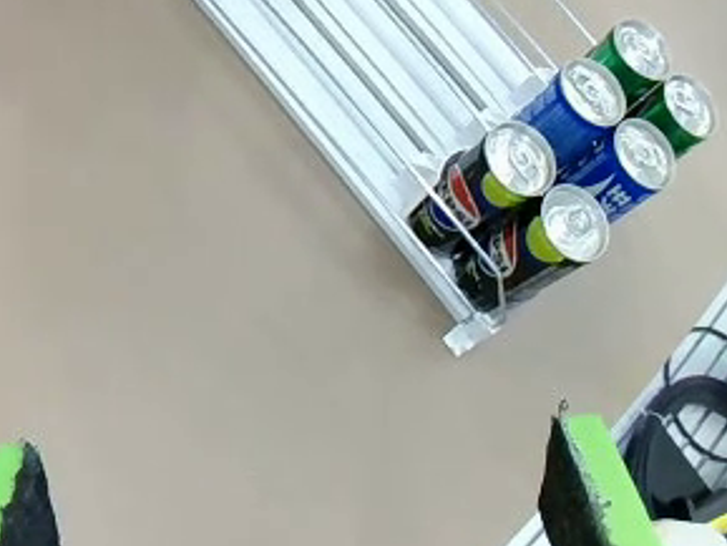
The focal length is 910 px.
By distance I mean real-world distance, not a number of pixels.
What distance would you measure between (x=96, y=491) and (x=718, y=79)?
28.35 inches

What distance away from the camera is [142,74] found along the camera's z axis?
0.62 meters

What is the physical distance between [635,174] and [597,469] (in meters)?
0.49

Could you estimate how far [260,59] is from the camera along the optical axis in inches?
25.87

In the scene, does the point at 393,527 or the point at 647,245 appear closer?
the point at 393,527

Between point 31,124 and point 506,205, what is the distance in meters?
0.32

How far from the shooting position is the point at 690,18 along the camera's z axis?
90.2cm

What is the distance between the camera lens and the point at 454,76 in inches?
28.70

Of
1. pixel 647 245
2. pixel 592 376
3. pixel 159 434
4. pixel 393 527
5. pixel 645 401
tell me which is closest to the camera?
pixel 159 434

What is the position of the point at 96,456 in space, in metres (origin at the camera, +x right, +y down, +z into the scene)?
(-0.157, 0.113, 0.526)

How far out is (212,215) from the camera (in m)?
0.61

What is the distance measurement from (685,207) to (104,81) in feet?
1.69

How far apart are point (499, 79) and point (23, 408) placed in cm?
46.0

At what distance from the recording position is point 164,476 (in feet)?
1.77

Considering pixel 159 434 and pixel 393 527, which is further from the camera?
pixel 393 527

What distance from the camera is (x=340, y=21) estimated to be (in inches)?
27.63

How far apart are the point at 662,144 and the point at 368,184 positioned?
21.1cm

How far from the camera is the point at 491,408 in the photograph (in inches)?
25.44

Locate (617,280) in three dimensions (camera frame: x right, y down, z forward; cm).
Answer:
(21.0, 0.8, 73.4)

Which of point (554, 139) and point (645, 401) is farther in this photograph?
point (645, 401)

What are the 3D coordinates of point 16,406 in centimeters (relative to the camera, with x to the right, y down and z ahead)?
(-20.5, 8.3, 51.5)

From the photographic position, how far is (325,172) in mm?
656

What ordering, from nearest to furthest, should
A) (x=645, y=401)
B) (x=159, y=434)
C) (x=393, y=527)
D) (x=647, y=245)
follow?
(x=159, y=434) → (x=393, y=527) → (x=647, y=245) → (x=645, y=401)
